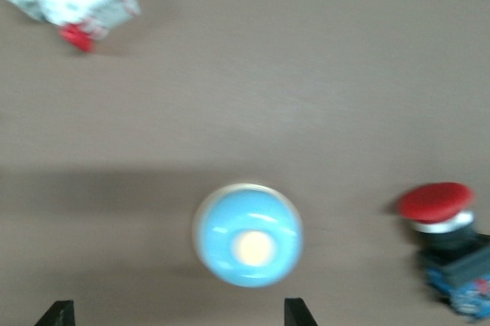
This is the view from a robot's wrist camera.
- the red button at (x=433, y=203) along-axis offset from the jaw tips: 0.044 m
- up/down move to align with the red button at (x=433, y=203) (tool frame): up by 0.039 m
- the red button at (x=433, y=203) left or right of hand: right
